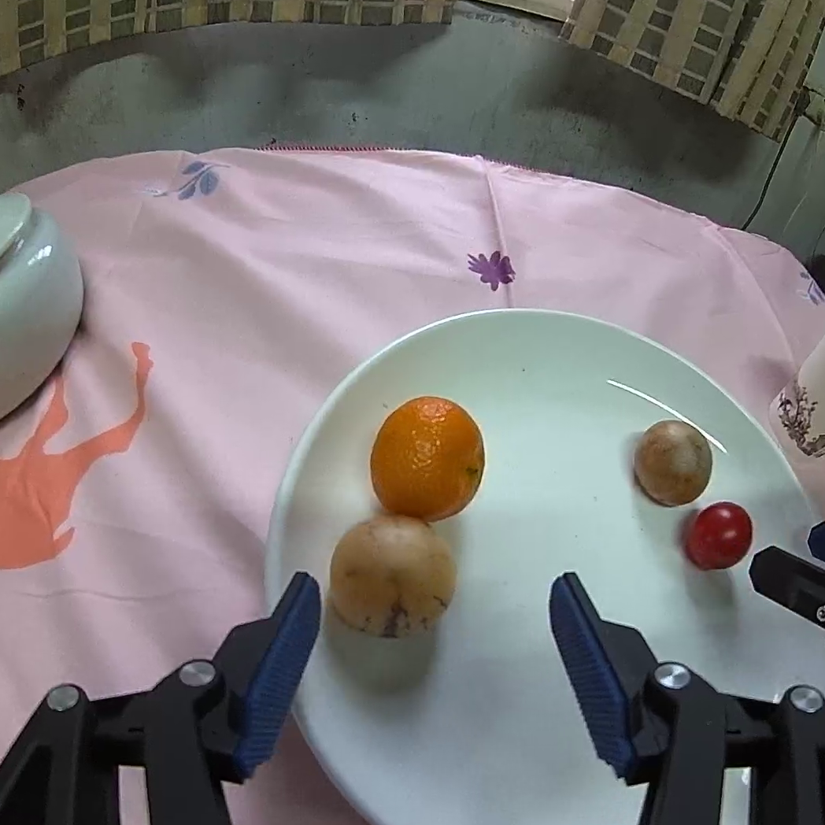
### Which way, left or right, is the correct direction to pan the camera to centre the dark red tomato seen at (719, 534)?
Right.

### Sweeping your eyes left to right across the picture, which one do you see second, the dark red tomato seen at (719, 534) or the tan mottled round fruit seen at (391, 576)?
The dark red tomato.

